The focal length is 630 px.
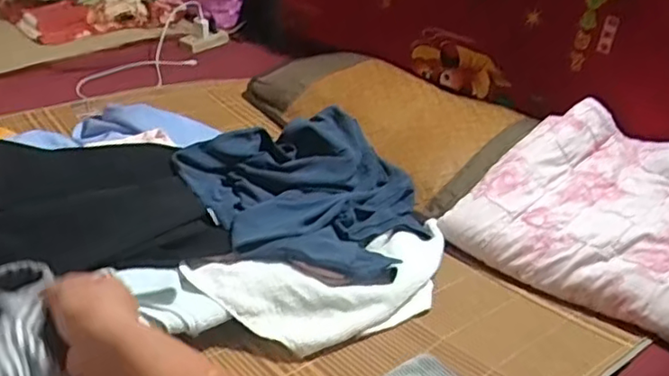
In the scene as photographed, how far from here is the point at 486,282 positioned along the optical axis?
2.686 feet

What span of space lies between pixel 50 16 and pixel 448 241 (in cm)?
124.0

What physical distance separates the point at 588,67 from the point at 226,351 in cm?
74.4

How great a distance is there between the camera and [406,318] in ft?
2.414

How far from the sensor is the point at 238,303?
2.273 feet

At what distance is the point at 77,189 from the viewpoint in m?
0.729

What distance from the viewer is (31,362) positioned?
436 millimetres

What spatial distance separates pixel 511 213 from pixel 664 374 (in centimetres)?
27.7

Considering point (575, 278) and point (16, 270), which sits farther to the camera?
point (575, 278)

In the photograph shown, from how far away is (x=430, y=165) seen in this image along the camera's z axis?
1.028 metres

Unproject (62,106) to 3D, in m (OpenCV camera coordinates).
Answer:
(-0.500, -0.149, 1.167)

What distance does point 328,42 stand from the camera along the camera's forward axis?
155.1 centimetres

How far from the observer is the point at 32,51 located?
58.61 inches

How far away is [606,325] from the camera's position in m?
0.742

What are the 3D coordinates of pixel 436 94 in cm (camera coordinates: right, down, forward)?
(19.5, -17.8, 119.8)

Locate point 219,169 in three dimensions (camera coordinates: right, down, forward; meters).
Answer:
(-0.160, -0.026, 0.878)

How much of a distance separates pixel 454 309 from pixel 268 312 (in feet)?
0.733

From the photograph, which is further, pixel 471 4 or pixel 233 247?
pixel 471 4

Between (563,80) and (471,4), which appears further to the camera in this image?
(471,4)

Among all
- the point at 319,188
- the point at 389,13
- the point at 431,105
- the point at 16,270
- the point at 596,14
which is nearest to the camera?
the point at 16,270

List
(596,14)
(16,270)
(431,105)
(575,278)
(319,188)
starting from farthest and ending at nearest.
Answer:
(431,105) > (596,14) > (319,188) > (575,278) > (16,270)

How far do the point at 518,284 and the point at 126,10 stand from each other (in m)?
1.331

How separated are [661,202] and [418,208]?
1.101 feet
